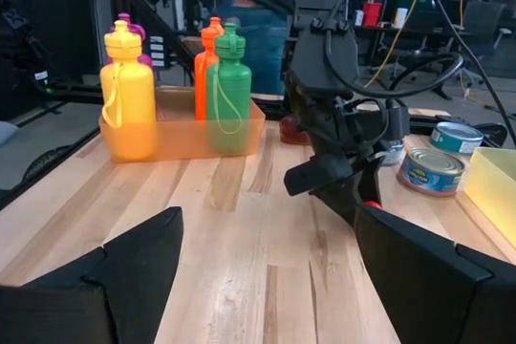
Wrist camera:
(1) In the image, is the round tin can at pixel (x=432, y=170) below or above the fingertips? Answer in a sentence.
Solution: In the image, the round tin can at pixel (x=432, y=170) is above the fingertips.
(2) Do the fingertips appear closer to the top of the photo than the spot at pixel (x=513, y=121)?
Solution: No.
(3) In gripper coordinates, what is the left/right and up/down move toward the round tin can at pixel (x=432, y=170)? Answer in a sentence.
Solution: Move the gripper 251 mm right and 99 mm down.
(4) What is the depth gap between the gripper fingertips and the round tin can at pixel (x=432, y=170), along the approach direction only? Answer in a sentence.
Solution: It's 313 mm.
